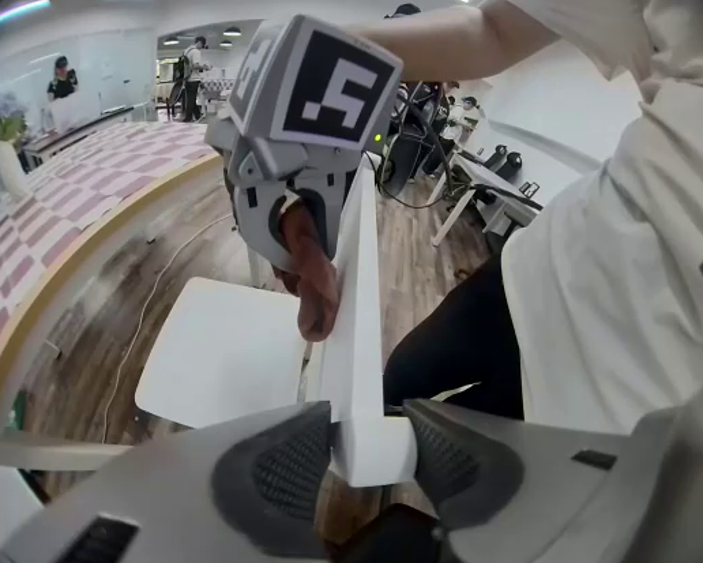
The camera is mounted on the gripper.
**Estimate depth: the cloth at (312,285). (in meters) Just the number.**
0.180

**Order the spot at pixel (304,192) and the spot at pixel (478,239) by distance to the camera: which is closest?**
spot at pixel (304,192)

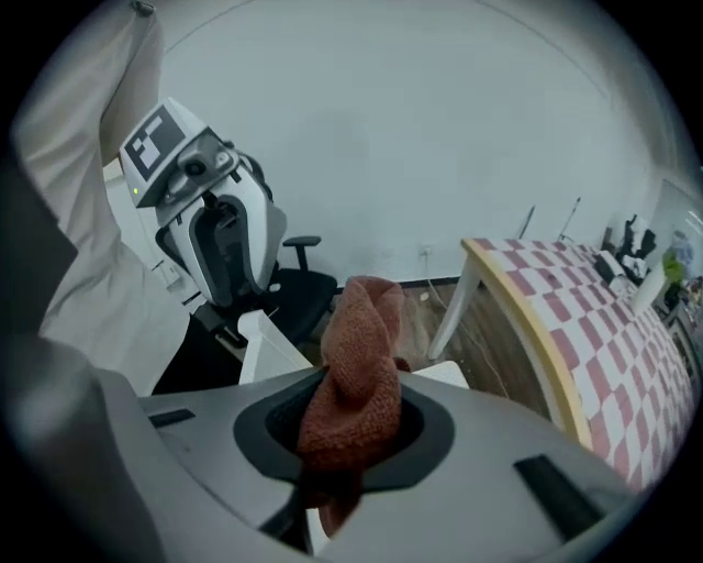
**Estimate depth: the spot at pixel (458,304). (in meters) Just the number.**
0.571

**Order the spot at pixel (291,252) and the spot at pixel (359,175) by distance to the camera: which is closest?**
spot at pixel (359,175)

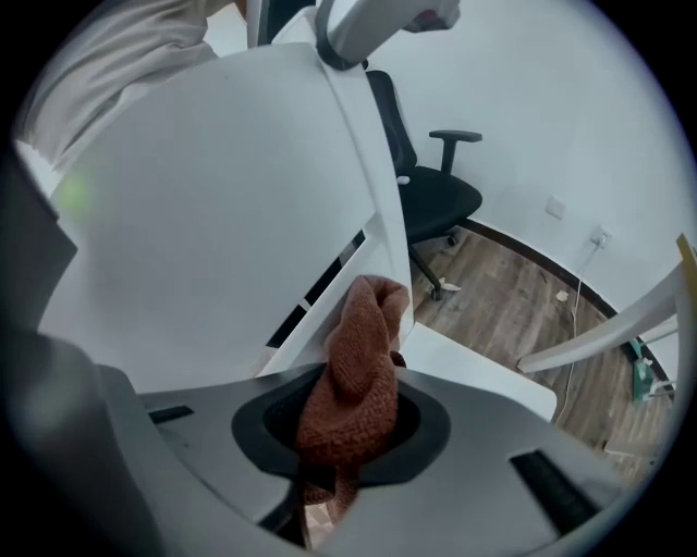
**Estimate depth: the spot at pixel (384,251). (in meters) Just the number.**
0.134

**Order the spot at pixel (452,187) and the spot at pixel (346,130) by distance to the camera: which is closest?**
spot at pixel (346,130)

